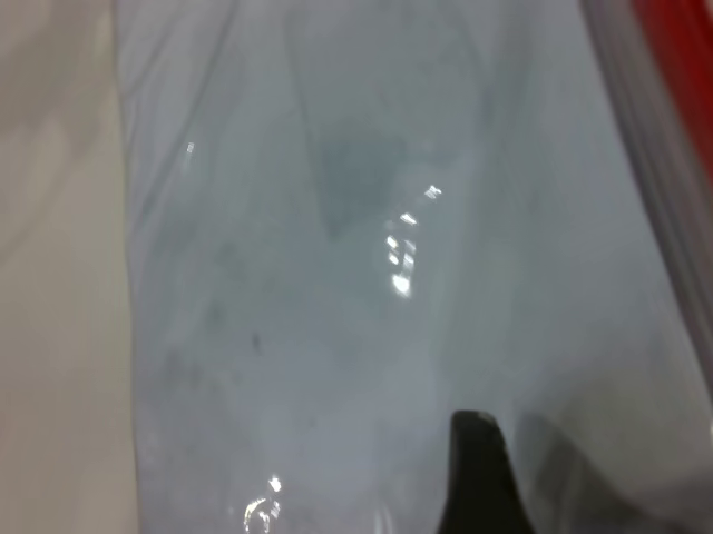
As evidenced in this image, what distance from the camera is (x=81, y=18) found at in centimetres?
38.3

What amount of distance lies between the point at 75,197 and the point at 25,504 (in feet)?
0.495

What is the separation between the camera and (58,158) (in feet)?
1.206

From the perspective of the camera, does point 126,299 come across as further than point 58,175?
No

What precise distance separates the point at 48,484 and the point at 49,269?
107 mm

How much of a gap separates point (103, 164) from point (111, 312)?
0.079 m

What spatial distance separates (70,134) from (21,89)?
8.9 cm

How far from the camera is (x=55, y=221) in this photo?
1.173 ft

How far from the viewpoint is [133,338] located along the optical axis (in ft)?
0.949

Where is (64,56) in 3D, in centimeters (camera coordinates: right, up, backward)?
(-16.3, 12.4, -38.9)

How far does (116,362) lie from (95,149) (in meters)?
0.115

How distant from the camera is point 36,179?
1.255 ft

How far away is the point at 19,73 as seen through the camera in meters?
0.429

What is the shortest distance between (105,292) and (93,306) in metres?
0.011

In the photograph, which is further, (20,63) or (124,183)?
(20,63)

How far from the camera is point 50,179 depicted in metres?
0.370

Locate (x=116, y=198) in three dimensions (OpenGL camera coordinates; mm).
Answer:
(-109, 35, -318)

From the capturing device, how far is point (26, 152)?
0.399 meters

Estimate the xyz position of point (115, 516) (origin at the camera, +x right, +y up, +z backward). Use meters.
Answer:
(-0.093, -0.097, -0.272)

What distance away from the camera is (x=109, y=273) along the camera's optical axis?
12.17 inches
